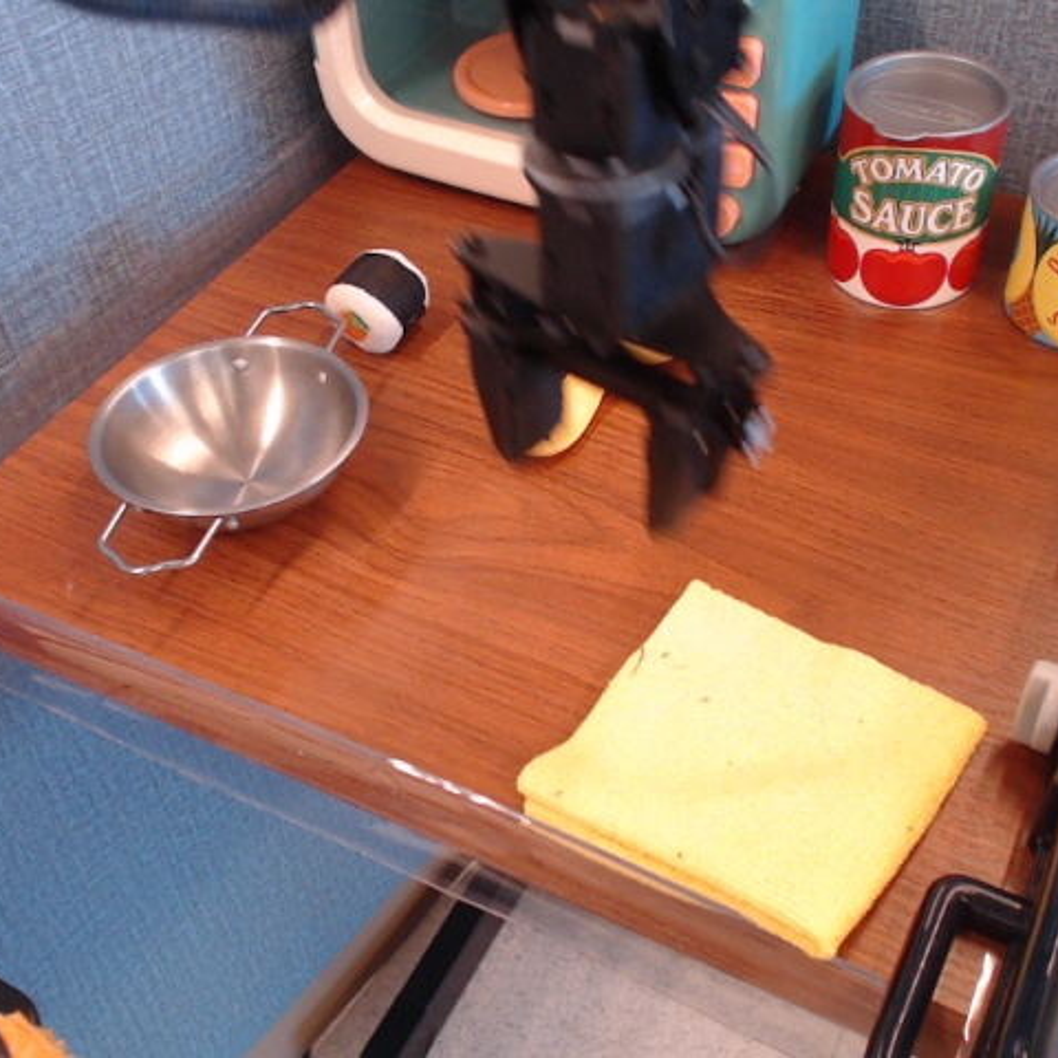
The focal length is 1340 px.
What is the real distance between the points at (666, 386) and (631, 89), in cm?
8.5
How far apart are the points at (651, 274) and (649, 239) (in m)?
0.011
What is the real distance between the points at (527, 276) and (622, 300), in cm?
3.8
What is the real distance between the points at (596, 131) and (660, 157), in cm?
1.8
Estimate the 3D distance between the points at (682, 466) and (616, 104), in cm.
9.6
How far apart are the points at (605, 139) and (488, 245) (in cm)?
7.3
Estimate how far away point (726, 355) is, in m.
0.338
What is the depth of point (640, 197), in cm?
31.4
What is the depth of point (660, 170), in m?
0.314
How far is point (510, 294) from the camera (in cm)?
37.5
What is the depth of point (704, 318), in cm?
34.9
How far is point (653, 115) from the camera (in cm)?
31.0
